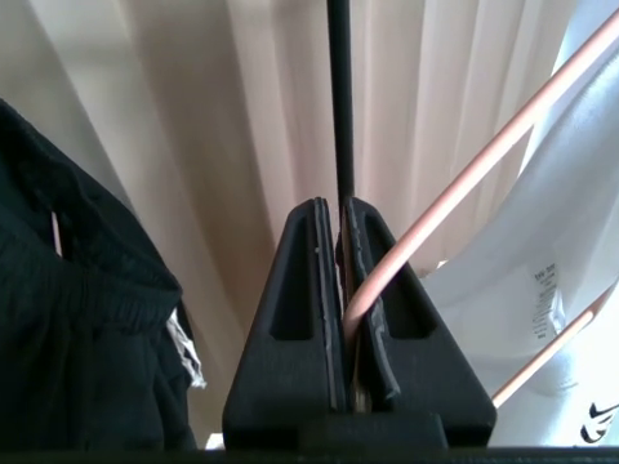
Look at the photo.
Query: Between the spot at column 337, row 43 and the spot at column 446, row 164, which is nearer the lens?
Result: spot at column 337, row 43
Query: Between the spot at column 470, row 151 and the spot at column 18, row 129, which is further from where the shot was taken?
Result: spot at column 470, row 151
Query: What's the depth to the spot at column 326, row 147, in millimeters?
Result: 765
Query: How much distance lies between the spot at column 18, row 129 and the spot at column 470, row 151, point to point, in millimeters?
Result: 924
